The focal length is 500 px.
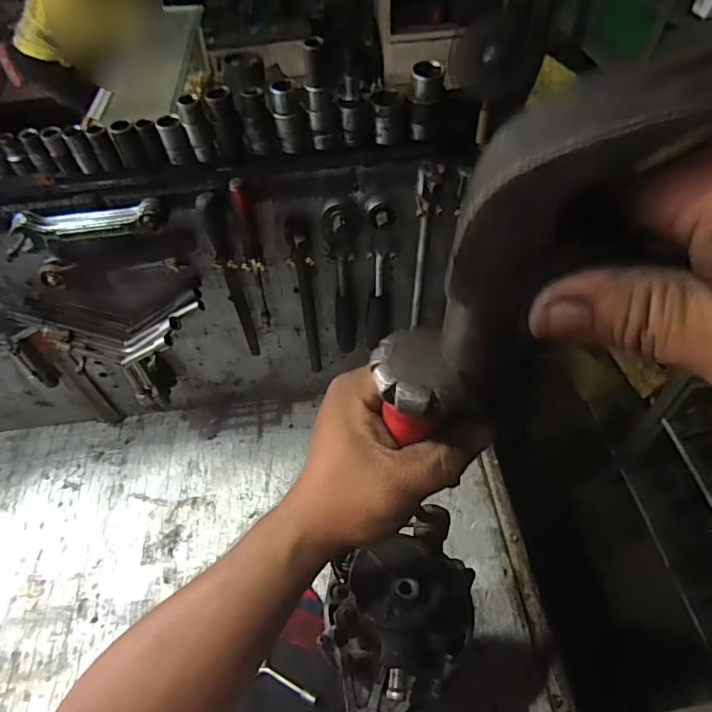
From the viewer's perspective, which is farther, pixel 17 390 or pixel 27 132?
pixel 17 390

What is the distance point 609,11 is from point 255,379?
1.370m

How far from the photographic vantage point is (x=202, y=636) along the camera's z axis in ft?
0.891

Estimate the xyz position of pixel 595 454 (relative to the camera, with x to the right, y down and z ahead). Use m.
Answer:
(0.768, 0.321, 1.592)

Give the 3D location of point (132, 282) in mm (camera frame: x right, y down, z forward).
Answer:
(-281, -90, 640)

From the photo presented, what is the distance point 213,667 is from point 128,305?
51.7 cm

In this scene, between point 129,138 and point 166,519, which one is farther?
point 166,519

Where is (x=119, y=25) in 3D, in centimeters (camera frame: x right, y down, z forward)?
(-64.2, -88.7, 143.9)

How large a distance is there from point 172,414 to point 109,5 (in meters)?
1.215

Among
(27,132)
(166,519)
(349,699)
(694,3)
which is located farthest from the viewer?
(694,3)

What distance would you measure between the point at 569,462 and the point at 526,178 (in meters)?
1.702

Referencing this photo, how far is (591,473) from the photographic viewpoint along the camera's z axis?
5.227 ft

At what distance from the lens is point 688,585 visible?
52.97 inches

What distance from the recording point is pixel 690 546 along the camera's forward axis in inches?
53.88

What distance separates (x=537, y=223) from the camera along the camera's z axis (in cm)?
14.1

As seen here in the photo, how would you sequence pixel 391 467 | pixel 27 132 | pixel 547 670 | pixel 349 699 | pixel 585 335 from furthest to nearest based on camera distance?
pixel 547 670 > pixel 27 132 > pixel 349 699 > pixel 391 467 > pixel 585 335

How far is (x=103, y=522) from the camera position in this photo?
72.3 cm

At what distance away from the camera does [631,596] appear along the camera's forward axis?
1428mm

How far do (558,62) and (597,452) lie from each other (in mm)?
1245

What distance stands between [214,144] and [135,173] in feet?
0.297

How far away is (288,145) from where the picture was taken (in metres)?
0.526

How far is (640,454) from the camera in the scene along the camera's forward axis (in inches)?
58.63

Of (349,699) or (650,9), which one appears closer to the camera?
(349,699)
